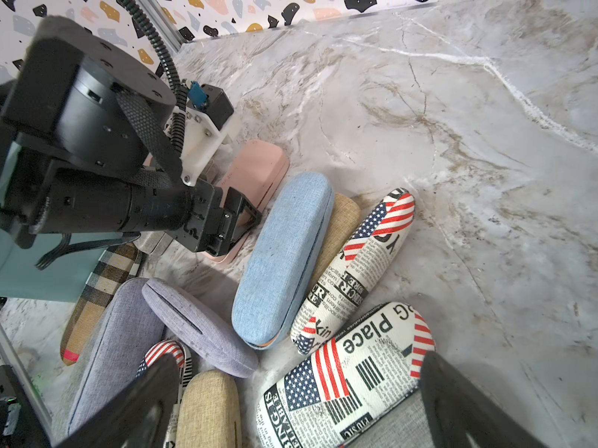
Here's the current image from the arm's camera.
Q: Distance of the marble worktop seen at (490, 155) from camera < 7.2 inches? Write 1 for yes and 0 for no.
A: 0
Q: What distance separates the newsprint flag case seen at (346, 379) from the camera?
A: 7.7 inches
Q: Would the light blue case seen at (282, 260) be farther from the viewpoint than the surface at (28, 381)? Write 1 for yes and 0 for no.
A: 0
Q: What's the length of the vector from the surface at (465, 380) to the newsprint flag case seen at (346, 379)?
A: 5.3 inches
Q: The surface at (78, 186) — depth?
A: 6.3 inches
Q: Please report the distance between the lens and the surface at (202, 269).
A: 13.2 inches
